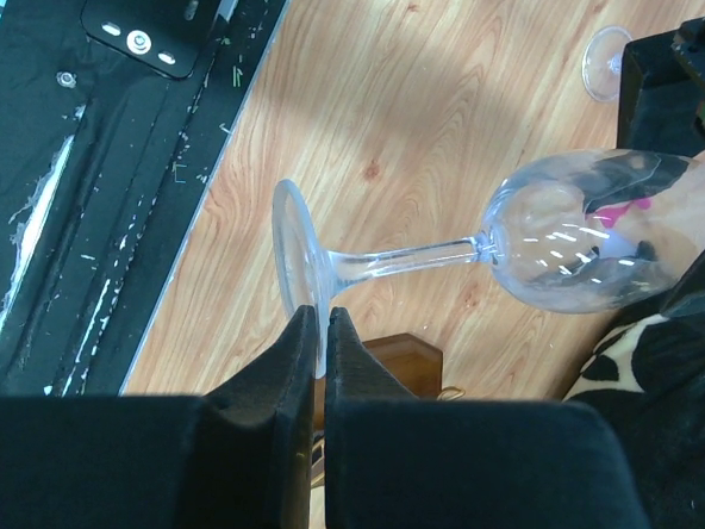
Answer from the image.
Input: What's the camera's distance to the surface at (668, 309), in mm? Leave out the unit.
Output: 201
Input: What's the camera's distance to the surface at (417, 87), in mm? Leave out the unit.
Output: 382
Input: What's the camera's distance to the surface at (585, 201), in mm? Leave out the unit.
Output: 176
Input: What's the camera's distance to the surface at (180, 237), in mm? Leave out the unit.
Output: 344
Input: What's the camera's distance to the surface at (385, 330), in mm? Leave out the unit.
Output: 435
Input: What's the camera's distance to the surface at (523, 8), in mm? Leave out the unit.
Output: 400
Input: Camera distance of the surface at (43, 27), in mm? Leave out the unit.
Output: 274
Input: distance from the surface at (417, 87) to the surface at (668, 309), in mm? Leave out the unit.
Output: 259
